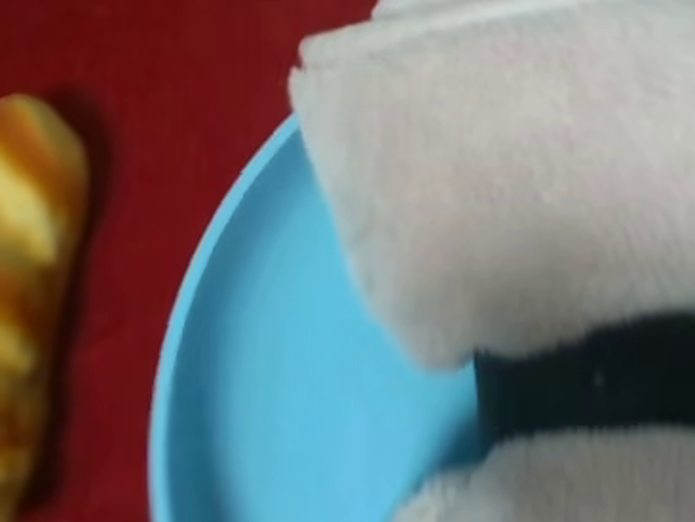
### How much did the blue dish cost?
The photo can't show what it cost, so I can't tell.

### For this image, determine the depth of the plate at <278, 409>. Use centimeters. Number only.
23.4

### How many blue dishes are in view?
There is one blue dish in view.

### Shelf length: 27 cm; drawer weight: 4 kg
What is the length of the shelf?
27 cm

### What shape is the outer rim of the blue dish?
Curved, like a circle

